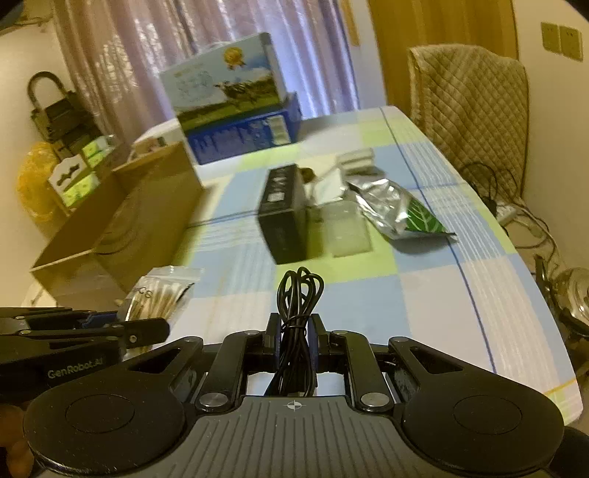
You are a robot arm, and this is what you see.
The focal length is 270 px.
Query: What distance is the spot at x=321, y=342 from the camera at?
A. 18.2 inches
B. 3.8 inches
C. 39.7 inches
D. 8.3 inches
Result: B.
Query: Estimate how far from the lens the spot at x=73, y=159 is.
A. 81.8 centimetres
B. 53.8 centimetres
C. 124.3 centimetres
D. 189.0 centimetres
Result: C.
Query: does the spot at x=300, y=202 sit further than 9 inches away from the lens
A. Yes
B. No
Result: A.
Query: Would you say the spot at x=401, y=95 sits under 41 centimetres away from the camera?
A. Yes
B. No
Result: B.
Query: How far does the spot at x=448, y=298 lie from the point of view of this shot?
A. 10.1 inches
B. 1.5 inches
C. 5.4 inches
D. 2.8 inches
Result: A.
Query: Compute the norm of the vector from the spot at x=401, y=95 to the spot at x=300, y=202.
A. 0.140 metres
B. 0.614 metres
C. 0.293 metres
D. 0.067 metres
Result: B.
